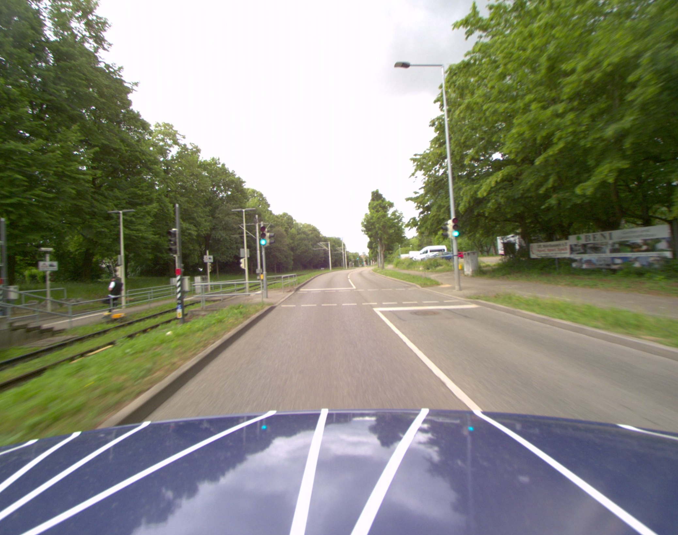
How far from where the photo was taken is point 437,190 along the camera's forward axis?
1640cm

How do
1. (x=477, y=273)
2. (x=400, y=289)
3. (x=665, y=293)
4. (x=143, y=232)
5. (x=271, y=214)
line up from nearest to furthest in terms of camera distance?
(x=665, y=293) < (x=400, y=289) < (x=477, y=273) < (x=143, y=232) < (x=271, y=214)

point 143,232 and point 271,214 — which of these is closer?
point 143,232

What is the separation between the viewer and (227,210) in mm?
38380

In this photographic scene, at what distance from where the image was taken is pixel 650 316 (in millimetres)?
7074

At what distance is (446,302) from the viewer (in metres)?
11.5

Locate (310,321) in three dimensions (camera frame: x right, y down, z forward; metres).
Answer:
(-0.83, 1.51, 8.34)

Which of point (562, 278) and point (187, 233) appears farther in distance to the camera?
point (187, 233)

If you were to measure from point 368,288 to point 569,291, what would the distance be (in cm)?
941

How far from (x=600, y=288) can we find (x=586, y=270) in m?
2.70

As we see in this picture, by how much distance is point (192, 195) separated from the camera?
35784 mm

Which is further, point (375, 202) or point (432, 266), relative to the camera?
point (375, 202)

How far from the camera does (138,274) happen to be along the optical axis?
125 feet

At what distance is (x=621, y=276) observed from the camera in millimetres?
11604

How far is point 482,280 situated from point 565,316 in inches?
412

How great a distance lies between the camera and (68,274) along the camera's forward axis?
2771 centimetres

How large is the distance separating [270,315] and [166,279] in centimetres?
2893

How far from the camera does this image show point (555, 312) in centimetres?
763

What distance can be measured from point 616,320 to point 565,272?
9.88 metres

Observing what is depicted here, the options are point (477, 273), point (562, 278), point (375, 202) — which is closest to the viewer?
point (562, 278)

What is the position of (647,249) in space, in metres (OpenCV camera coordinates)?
(10.73, -0.62, 10.90)

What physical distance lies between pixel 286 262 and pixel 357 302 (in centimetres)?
5577

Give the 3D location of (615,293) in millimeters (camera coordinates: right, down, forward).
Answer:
(8853, 829, 10034)
